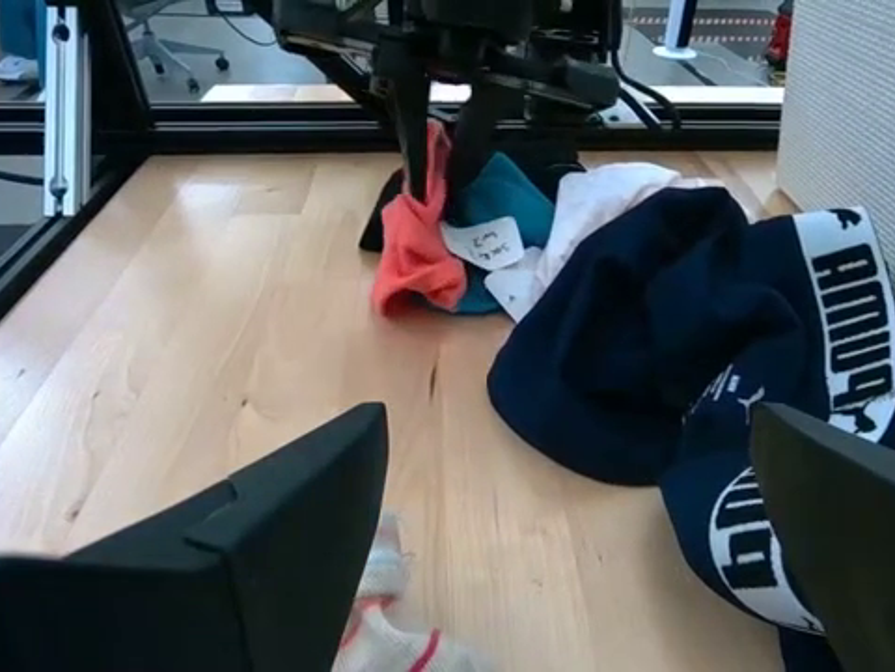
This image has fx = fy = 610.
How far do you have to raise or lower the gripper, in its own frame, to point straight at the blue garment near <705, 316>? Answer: down 1.2 inches
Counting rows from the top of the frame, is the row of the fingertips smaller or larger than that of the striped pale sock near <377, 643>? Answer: smaller
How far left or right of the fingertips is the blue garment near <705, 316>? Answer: right 2.9 inches
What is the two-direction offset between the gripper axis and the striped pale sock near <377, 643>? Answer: left 2.2 inches / down 4.3 inches
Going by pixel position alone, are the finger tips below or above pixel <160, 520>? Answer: above
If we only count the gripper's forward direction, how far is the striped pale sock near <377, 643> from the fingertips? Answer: 2.2 inches
